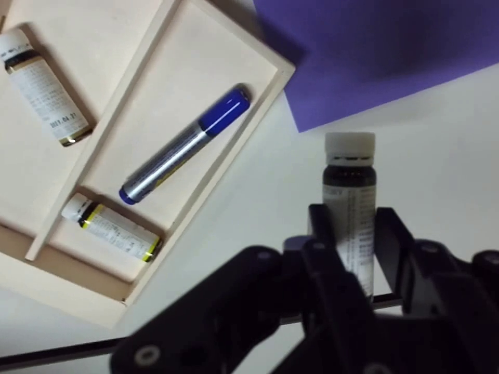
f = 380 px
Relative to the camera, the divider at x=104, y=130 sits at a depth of 28 centimeters.
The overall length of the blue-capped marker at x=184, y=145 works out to 13 centimeters.
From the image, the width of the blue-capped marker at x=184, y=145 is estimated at 2 centimeters.
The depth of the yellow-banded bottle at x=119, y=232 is 31 centimeters.
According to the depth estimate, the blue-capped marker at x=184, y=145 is 28 centimeters from the camera.
